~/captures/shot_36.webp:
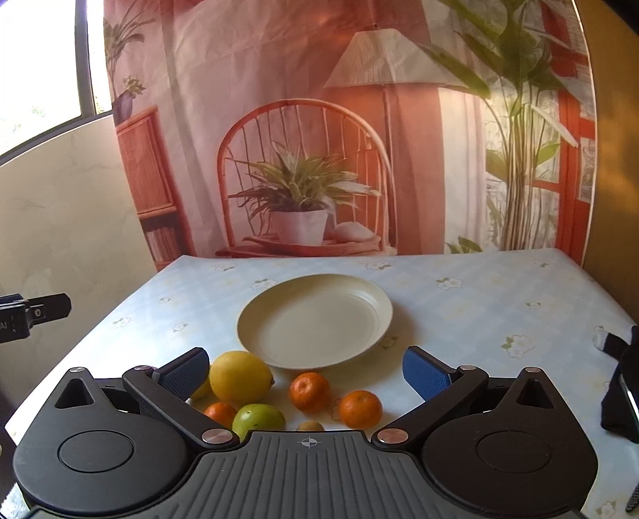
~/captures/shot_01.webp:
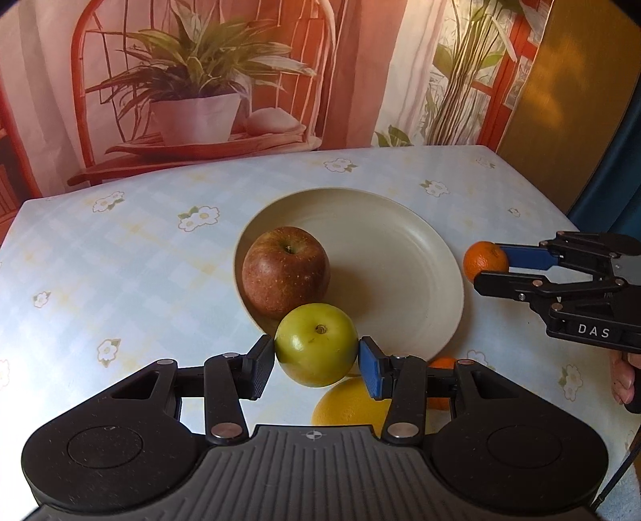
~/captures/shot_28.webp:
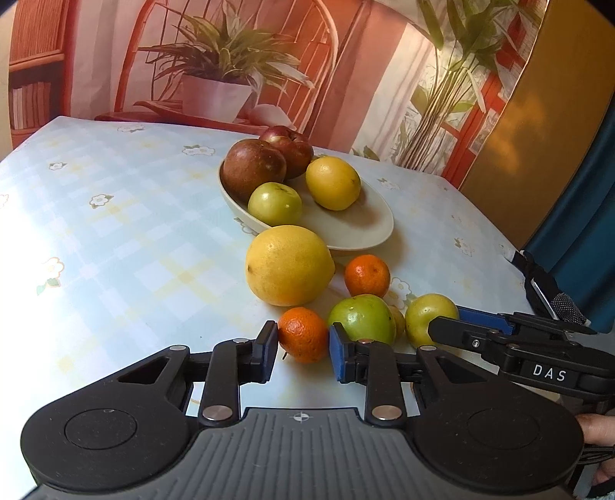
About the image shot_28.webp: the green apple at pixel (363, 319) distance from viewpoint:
0.150 metres.
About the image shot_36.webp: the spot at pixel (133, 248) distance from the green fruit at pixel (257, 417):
1.008 metres.
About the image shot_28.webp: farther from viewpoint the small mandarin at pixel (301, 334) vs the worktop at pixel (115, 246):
The worktop.
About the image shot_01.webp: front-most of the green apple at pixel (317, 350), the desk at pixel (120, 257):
The green apple.
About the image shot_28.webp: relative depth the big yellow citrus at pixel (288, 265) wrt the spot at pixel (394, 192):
-0.248 metres.
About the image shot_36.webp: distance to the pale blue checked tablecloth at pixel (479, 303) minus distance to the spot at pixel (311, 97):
-0.136 metres.
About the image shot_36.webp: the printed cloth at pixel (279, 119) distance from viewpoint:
0.564 metres.
